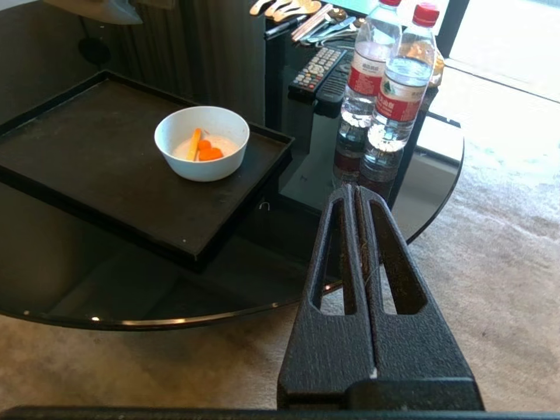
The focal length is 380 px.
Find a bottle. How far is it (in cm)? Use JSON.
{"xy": [409, 65], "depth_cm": 50.0}
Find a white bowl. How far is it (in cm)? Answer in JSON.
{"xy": [218, 121], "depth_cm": 54.2}
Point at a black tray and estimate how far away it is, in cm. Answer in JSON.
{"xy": [73, 152], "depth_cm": 51.0}
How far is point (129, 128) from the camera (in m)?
0.556
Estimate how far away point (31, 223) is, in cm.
43.1
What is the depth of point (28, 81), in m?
0.610
